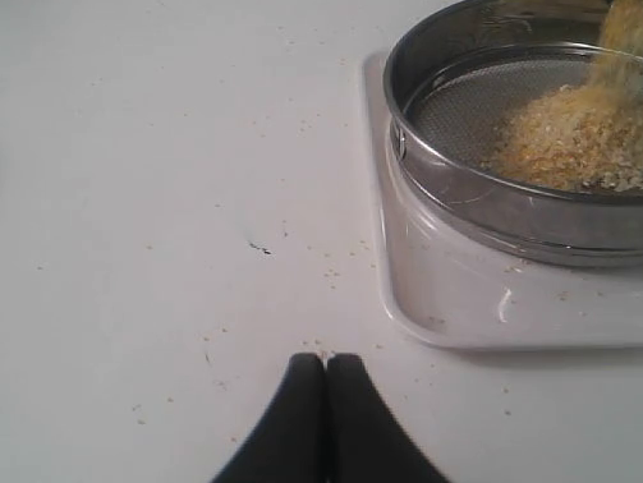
Find which of point x=569, y=303 and point x=17, y=456 lies farther from the camera.
Point x=569, y=303
Depth-wise, which is further back, point x=353, y=86 or point x=155, y=461?
Point x=353, y=86
If you stretched a string from point x=384, y=221 straight to point x=353, y=86, how long would it be?
14.1 cm
What's the distance to point x=265, y=183 from the camera position?
36.4 cm
Can you tell how far point x=217, y=221 is from the camera?
34.2 cm
